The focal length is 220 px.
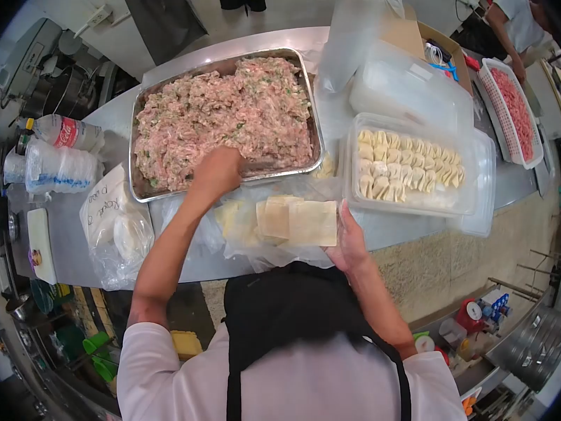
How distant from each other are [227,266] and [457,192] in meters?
0.600

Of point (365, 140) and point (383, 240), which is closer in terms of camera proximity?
point (365, 140)

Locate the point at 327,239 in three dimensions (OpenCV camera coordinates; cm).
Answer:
(8.5, 5.2, 38.4)

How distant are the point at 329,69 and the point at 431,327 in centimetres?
193.7

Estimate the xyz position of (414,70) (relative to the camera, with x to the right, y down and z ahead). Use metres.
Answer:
(0.330, -0.348, 0.373)

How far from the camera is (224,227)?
1.660ft

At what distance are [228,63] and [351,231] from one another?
0.523 metres

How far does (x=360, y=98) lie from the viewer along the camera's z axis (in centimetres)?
43.0

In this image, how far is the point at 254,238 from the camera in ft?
1.674

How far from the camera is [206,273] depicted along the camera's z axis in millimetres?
537

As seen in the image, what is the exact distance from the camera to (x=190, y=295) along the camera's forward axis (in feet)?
4.609

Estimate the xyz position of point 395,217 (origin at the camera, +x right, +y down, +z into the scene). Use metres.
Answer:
(0.302, 0.020, 0.509)

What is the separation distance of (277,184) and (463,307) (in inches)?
72.86

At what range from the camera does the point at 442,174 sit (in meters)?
0.369

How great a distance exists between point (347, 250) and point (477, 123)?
762mm

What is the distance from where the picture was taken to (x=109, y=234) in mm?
459

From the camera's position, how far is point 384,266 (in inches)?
55.72

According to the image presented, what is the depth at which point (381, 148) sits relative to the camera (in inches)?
14.37

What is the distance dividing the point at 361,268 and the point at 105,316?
2607mm
